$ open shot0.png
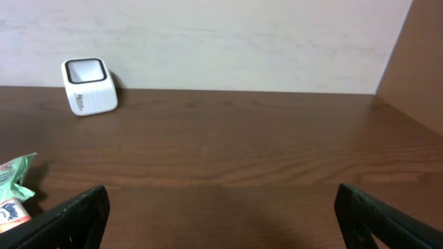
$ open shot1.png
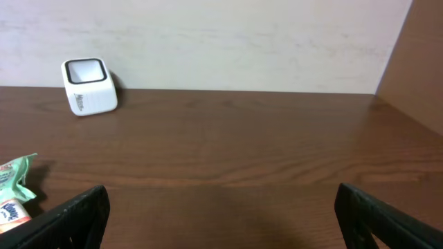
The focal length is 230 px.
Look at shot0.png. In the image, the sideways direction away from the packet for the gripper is right.
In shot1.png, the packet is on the left.
